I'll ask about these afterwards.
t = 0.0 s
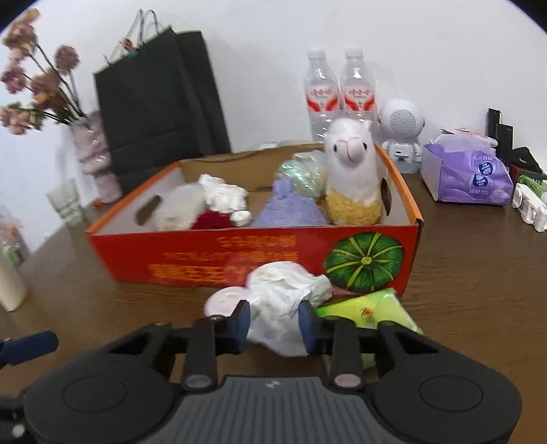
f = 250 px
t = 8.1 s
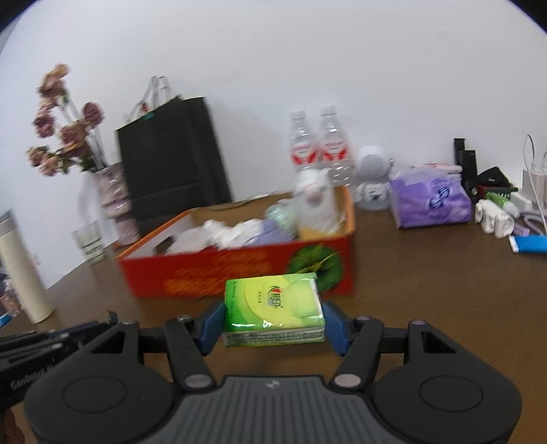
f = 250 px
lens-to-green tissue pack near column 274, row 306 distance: 0.14 meters
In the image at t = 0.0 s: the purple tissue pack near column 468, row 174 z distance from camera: 0.25 meters
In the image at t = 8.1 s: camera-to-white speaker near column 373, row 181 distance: 0.48 meters
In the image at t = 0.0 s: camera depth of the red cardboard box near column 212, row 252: 0.20 meters
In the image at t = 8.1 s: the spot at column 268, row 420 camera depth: 0.04 meters
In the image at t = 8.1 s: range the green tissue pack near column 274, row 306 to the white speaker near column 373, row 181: 0.43 meters
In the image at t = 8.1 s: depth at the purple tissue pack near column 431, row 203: 0.34 meters
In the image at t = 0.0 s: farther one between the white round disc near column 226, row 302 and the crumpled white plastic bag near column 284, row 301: The white round disc
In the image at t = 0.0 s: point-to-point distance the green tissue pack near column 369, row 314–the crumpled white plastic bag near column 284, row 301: 0.06 meters
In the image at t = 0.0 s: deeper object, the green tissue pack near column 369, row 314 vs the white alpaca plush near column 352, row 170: The white alpaca plush
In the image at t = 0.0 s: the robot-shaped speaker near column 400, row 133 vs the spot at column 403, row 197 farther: The robot-shaped speaker near column 400, row 133
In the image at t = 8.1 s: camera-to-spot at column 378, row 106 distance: 0.46 meters
